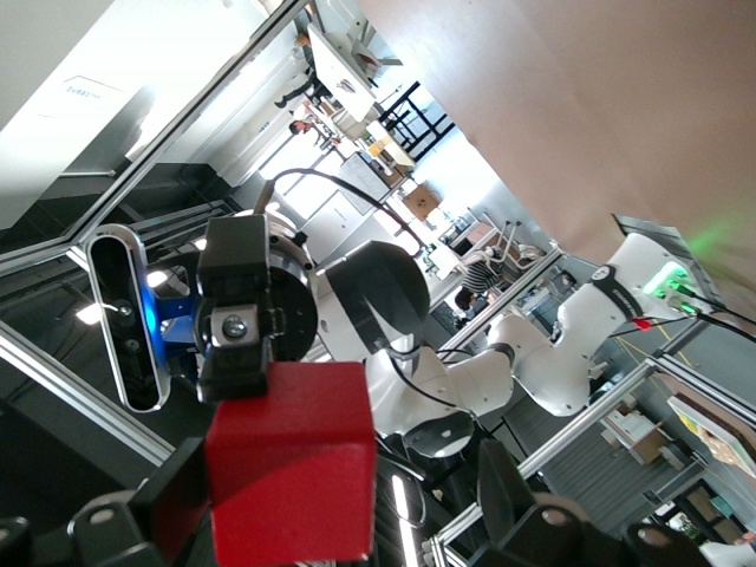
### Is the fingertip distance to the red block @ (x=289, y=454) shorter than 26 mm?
No.

